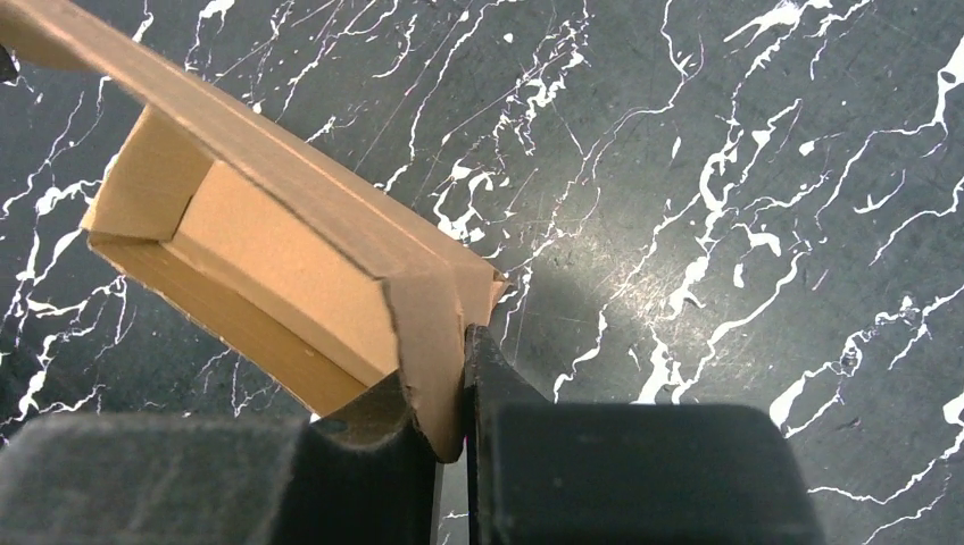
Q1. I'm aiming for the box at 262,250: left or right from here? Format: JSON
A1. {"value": "left"}

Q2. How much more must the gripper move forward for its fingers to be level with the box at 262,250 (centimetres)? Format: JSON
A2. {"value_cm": 9.6}

